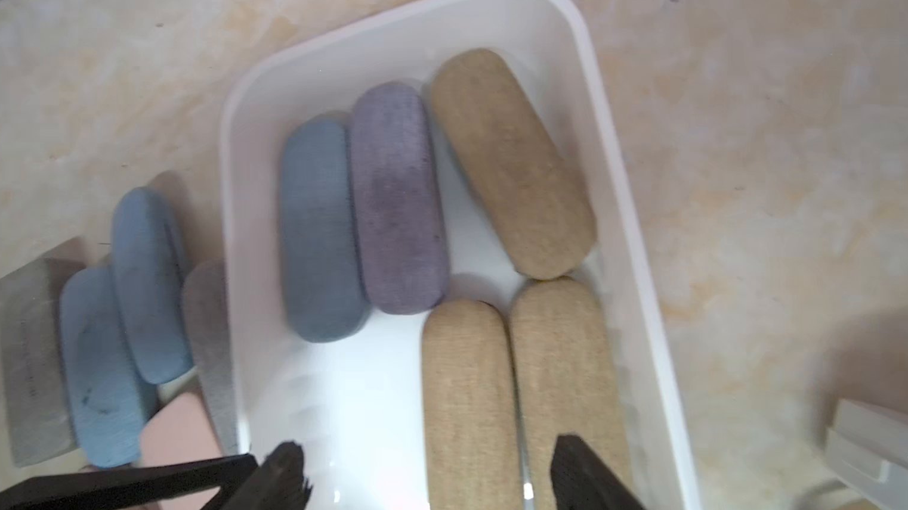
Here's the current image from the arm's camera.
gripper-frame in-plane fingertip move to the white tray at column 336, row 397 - 70 mm left and 150 mm down
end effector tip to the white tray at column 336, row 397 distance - 236 mm
